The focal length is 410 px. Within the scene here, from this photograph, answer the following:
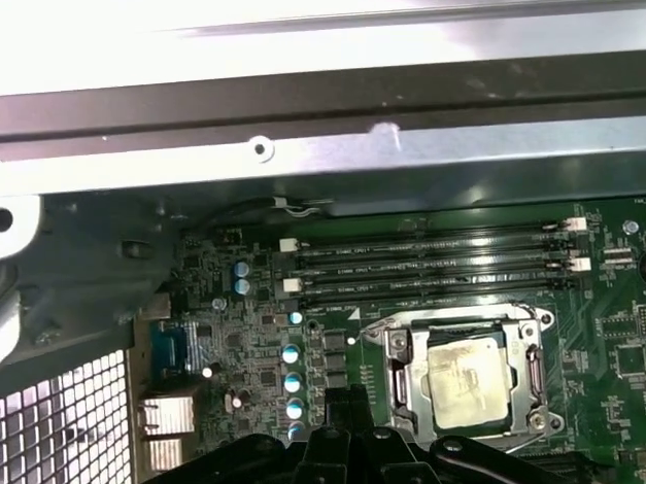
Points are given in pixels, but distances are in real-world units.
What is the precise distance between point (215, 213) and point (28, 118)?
0.323ft

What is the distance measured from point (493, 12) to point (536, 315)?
18.6cm

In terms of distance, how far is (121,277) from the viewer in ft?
0.448

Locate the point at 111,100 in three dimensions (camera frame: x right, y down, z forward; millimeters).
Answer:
(-38, -26, 74)

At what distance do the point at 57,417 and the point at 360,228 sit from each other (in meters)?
0.154

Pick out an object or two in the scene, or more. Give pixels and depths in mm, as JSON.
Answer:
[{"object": "cpu", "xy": [468, 378], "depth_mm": 210}]

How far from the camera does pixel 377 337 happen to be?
218 millimetres

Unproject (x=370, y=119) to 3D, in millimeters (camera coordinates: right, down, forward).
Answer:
(9, -22, 74)

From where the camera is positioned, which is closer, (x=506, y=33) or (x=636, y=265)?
(x=636, y=265)

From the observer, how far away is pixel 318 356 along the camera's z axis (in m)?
0.217

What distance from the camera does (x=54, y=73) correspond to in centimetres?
24.8

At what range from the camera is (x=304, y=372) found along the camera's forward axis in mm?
218

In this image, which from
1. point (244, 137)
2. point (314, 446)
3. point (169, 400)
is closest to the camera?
point (244, 137)

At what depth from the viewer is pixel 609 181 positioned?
181 mm

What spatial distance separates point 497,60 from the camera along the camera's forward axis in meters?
0.074

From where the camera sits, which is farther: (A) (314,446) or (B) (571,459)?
(B) (571,459)

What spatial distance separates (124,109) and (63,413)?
4.62 inches

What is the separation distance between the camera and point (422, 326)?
21.7 cm
